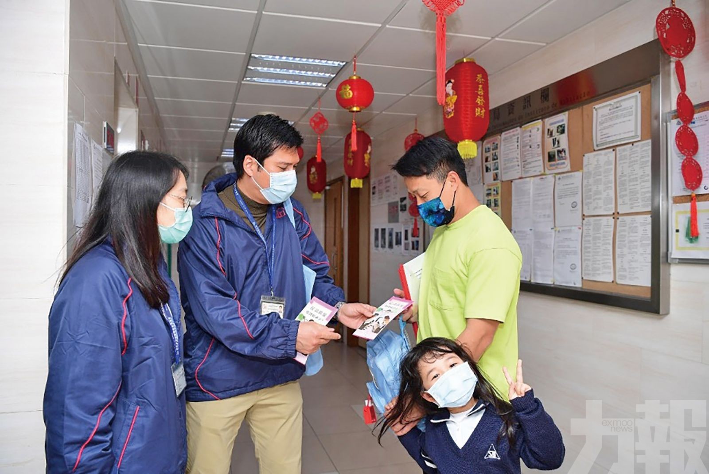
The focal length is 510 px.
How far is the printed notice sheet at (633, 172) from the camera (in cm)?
240.2
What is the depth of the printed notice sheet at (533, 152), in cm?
312.9
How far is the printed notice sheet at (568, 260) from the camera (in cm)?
283.8
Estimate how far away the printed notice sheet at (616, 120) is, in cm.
251.4
